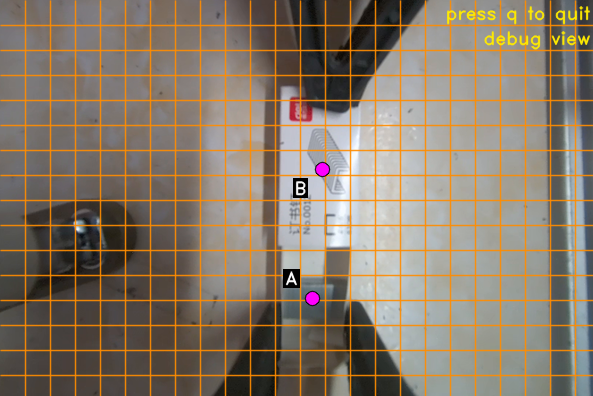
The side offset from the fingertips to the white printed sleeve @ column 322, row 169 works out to 0.004m right.
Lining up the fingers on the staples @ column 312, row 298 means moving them 0.000m right and 0.011m up.
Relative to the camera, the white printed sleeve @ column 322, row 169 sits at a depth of 0.088m.
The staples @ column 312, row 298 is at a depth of 0.089m.
